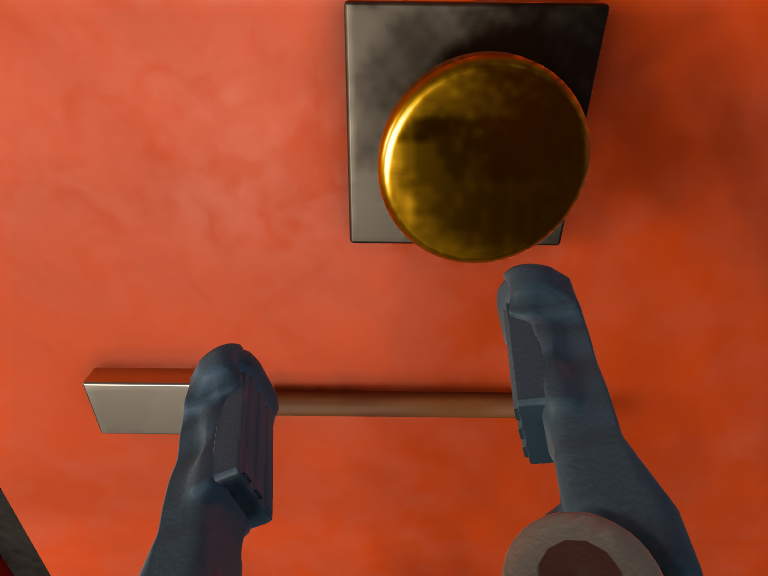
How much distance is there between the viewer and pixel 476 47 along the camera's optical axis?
0.694 ft

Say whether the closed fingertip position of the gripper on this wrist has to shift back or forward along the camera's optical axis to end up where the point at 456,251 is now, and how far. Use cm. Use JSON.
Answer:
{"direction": "forward", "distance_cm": 8.0}

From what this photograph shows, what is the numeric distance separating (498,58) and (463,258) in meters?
0.075

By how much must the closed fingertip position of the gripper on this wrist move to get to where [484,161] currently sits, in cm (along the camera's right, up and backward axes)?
(3.8, 6.0, -6.2)

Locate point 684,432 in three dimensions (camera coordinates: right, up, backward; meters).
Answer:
(0.208, -0.100, -0.343)

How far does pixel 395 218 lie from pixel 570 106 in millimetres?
74

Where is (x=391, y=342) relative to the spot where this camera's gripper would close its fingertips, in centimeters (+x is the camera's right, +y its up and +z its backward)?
(0.5, -2.0, -18.3)

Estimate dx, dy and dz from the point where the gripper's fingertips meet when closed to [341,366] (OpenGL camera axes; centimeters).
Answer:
(-2.6, -3.6, -19.2)

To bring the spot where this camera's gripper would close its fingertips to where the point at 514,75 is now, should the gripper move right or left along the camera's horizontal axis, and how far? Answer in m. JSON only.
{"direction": "right", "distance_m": 0.045}

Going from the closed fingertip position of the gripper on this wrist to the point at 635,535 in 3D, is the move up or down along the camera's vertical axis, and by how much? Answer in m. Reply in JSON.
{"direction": "down", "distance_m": 0.017}

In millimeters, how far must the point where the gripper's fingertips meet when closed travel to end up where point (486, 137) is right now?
97

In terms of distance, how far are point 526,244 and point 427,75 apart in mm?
76

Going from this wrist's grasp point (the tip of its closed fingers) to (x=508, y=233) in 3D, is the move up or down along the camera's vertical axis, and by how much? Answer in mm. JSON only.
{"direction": "up", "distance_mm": 35}

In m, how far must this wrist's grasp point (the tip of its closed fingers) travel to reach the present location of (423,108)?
0.094

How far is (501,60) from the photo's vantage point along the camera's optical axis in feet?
0.549

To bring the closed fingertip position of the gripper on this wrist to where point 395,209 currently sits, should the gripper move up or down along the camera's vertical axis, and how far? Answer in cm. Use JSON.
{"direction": "up", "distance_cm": 4.4}

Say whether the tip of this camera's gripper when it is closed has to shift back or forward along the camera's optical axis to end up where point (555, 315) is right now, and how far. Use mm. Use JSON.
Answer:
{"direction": "back", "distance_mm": 23}

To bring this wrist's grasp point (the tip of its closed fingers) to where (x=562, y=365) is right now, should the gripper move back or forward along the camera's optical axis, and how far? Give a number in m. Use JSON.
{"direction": "back", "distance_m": 0.034}

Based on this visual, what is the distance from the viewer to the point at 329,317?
0.296m

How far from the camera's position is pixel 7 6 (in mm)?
215
